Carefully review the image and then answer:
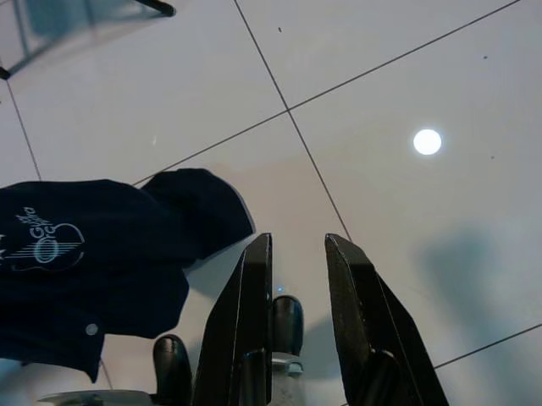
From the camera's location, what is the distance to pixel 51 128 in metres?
0.80

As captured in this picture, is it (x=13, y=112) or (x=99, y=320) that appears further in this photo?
(x=13, y=112)

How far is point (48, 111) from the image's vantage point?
0.80m

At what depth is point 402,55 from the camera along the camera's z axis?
689 millimetres

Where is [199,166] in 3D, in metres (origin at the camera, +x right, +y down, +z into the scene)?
(-0.153, -0.075, 0.733)

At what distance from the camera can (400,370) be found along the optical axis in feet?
0.21

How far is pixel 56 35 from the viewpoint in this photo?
0.81 m

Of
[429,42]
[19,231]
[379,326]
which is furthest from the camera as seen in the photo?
[429,42]

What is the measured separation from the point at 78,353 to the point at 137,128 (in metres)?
0.55

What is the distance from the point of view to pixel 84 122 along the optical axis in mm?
788

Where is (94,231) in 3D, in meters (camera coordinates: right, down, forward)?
(-0.194, 0.033, 0.375)

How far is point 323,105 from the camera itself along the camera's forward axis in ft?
2.30

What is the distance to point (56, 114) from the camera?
79.6cm

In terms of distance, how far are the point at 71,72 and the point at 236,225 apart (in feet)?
1.78

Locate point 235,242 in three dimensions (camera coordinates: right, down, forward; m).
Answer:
(-0.073, 0.085, 0.702)

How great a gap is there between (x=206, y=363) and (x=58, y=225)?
1.127 ft

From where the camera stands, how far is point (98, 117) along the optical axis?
2.575 ft

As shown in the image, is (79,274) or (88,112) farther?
(88,112)

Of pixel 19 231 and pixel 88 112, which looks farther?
pixel 88 112

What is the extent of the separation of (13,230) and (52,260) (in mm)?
44

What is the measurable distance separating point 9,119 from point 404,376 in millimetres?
1017

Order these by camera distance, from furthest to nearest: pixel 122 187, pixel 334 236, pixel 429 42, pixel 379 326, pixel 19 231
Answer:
1. pixel 429 42
2. pixel 122 187
3. pixel 19 231
4. pixel 334 236
5. pixel 379 326

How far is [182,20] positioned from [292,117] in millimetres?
348
